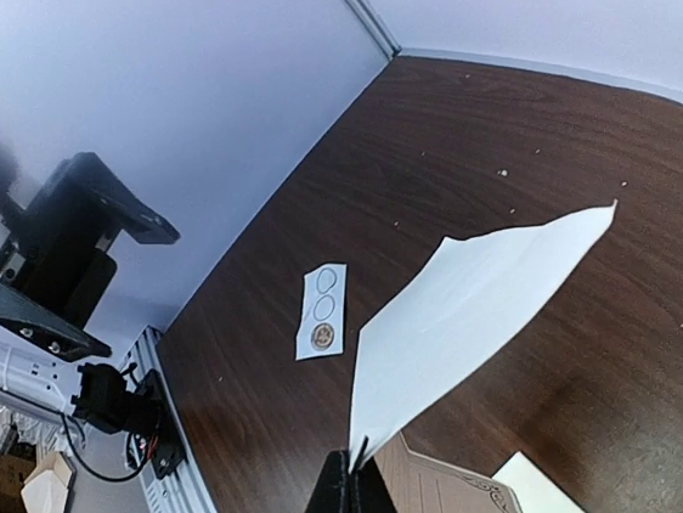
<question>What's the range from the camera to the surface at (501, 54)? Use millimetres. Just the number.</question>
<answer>536</answer>
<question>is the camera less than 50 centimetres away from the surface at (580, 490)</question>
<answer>yes</answer>
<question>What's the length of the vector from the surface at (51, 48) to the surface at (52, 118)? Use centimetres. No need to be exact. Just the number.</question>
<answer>11</answer>
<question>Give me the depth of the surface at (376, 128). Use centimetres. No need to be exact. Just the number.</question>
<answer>62</answer>
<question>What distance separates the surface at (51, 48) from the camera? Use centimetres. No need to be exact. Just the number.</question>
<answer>45</answer>
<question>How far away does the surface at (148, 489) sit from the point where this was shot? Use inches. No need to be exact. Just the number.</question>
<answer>20</answer>
